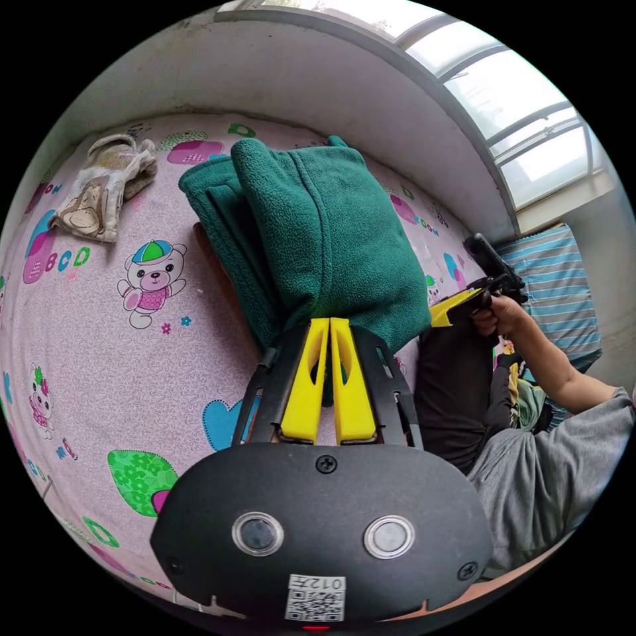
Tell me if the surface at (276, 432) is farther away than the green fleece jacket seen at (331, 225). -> Nope
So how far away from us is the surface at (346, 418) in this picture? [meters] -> Approximately 0.068 meters
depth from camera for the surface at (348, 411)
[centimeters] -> Approximately 7.0 centimeters
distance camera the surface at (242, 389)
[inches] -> Approximately 9.0 inches
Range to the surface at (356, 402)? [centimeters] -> Approximately 7.3 centimeters
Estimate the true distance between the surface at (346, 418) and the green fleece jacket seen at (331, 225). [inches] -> Approximately 6.0 inches
